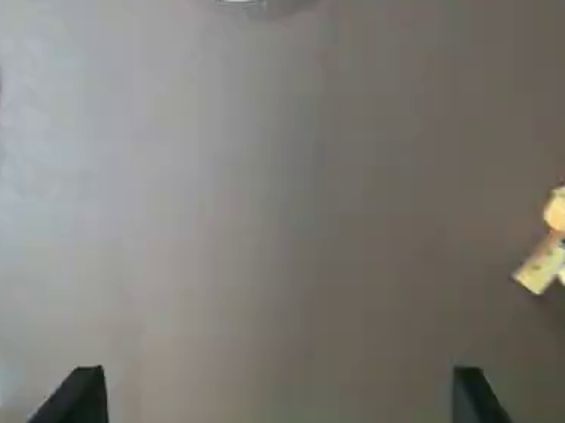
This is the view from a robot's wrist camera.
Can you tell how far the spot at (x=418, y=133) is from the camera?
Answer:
Roughly 56.6 cm.
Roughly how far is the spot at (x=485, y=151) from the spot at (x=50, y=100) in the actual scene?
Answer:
Roughly 44.1 cm.
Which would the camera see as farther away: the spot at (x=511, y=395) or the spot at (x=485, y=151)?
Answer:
The spot at (x=511, y=395).
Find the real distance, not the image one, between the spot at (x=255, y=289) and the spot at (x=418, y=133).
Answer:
Roughly 24.1 cm.
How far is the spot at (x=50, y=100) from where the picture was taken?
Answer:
Roughly 59.7 cm.
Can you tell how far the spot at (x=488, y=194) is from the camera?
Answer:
Roughly 57.9 cm.
